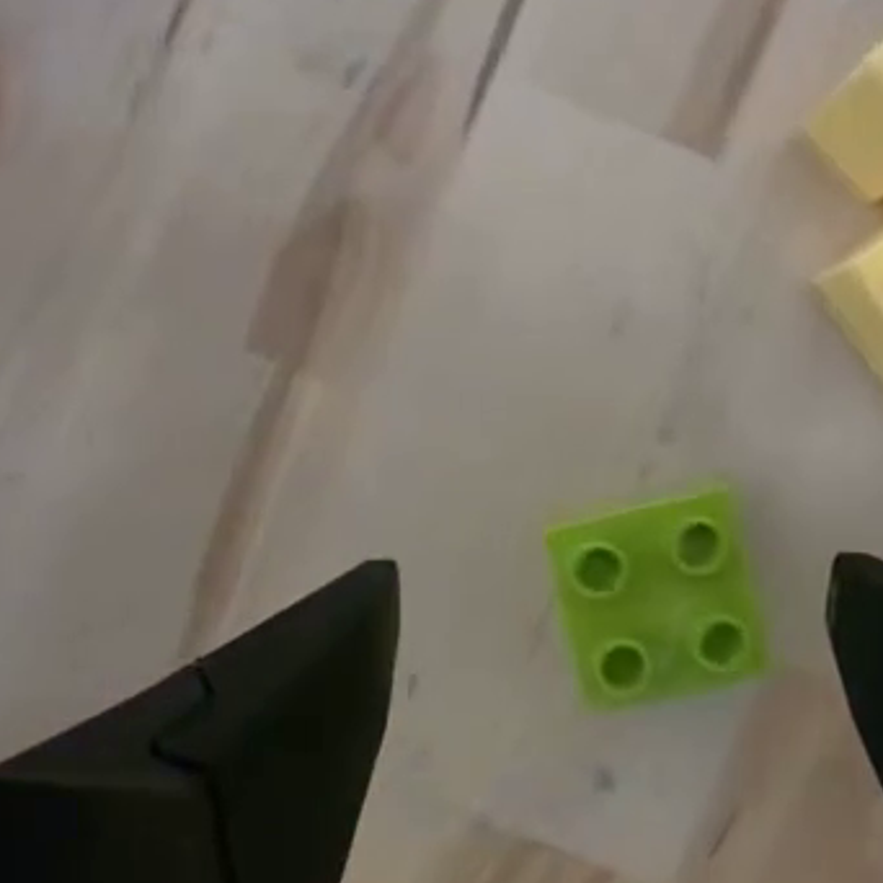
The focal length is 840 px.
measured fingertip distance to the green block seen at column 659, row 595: 2.5cm
